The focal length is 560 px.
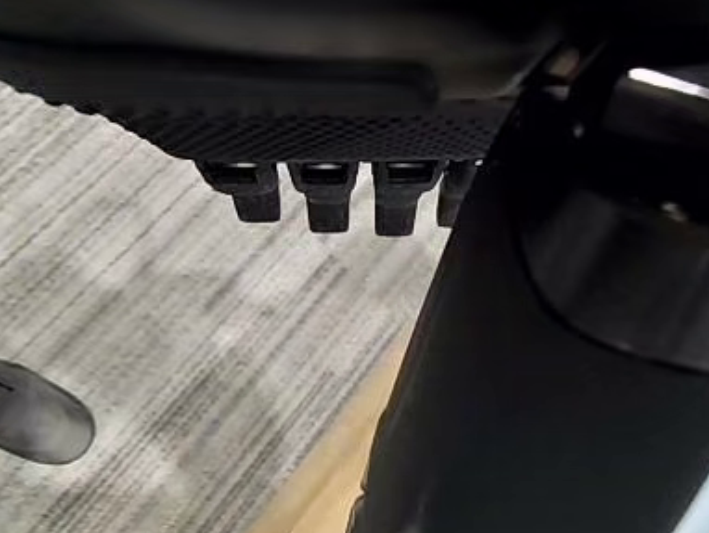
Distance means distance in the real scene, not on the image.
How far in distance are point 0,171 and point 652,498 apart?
63.2 centimetres

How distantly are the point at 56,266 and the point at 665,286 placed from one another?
1.993ft

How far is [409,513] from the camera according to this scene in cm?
8.7

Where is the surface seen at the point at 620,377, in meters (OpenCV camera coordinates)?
(0.031, 0.013, 0.065)

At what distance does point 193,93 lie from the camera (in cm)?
6.7

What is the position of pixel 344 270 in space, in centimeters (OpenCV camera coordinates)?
(-1.1, 0.5, 68.9)

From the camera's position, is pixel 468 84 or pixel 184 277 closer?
pixel 468 84

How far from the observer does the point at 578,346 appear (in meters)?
0.065

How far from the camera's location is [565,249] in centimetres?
6.2

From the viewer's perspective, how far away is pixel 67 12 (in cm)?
5.6

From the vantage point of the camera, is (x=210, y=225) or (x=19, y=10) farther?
(x=210, y=225)

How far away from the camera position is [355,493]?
21.17 inches

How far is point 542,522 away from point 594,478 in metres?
0.011

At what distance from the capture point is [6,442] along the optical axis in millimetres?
518

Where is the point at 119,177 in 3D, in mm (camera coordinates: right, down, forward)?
(-244, -93, 599)

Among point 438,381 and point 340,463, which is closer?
point 438,381

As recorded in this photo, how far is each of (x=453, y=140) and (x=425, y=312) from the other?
3.2 centimetres

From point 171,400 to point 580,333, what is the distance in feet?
1.935

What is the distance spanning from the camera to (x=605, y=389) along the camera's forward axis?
0.066 meters

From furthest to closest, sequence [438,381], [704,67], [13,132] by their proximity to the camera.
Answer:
[13,132] > [438,381] > [704,67]

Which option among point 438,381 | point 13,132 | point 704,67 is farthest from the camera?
point 13,132

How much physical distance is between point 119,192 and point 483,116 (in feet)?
1.903

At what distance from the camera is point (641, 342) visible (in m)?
0.062
